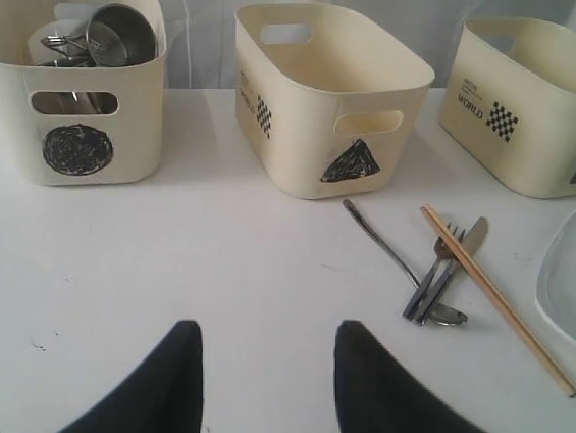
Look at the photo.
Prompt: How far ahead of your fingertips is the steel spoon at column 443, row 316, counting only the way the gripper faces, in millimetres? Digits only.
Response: 288

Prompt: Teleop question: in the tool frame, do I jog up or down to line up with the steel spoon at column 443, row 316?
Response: down

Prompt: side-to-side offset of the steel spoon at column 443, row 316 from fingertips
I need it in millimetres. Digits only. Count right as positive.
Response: 158

